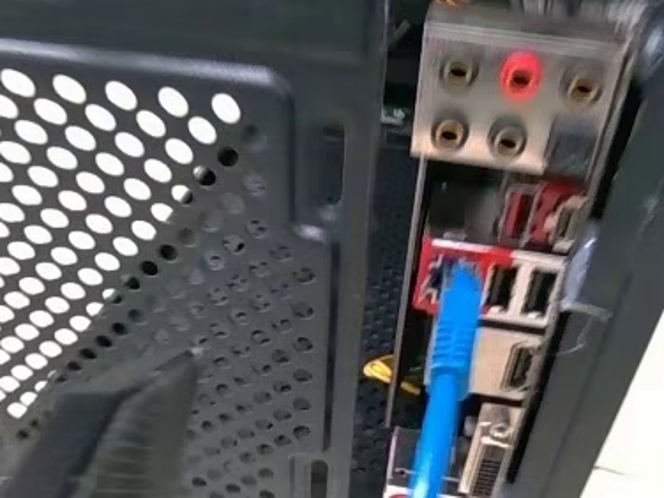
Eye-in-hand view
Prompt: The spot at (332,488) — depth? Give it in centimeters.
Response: From where the picture was taken, the spot at (332,488) is about 20.2 centimeters away.

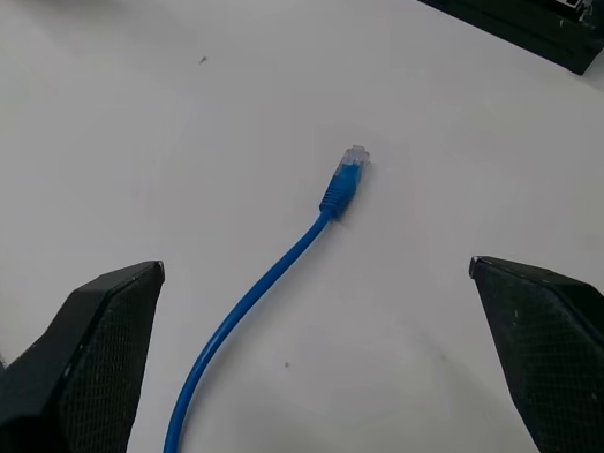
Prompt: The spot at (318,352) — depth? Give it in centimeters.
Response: From where the picture was taken, the spot at (318,352) is about 17.3 centimeters away.

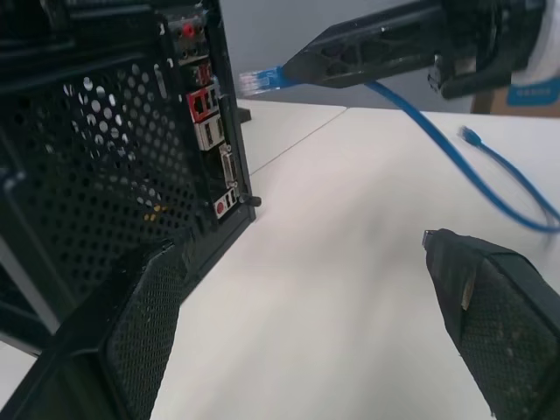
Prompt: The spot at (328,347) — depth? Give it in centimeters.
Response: From where the picture was taken, the spot at (328,347) is about 20.6 centimeters away.

